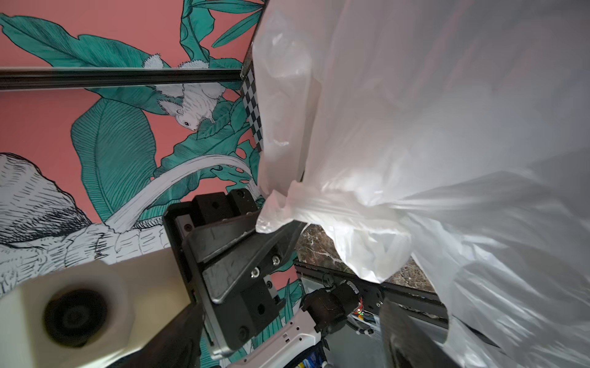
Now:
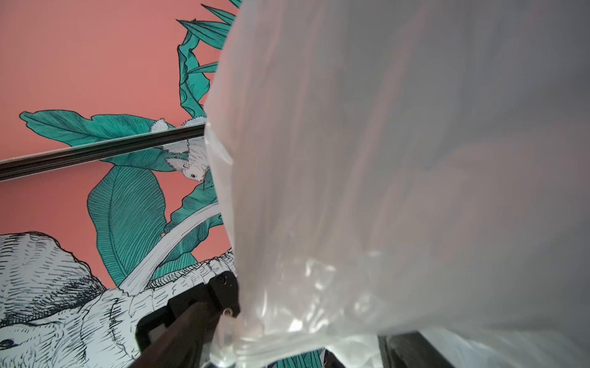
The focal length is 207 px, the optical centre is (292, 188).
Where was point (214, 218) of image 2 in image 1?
[206, 170]
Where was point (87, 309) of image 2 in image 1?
[71, 239]
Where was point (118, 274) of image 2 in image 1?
[104, 211]
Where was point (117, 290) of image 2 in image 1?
[103, 226]
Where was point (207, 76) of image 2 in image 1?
[213, 14]
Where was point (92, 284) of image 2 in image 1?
[77, 216]
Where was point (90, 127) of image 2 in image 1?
[76, 47]
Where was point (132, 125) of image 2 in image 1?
[124, 56]
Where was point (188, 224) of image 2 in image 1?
[179, 171]
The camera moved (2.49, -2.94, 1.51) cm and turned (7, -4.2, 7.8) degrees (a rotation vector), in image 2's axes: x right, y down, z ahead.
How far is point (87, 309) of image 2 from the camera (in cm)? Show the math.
Match in image 1: (71, 239)
Lens distortion: small, but non-square pixels can throw off triangulation
Estimated depth ≈ 52.1 cm
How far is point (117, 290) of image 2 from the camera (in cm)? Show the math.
Match in image 1: (103, 226)
Lens distortion: small, but non-square pixels can throw off triangulation
Estimated depth ≈ 55.4 cm
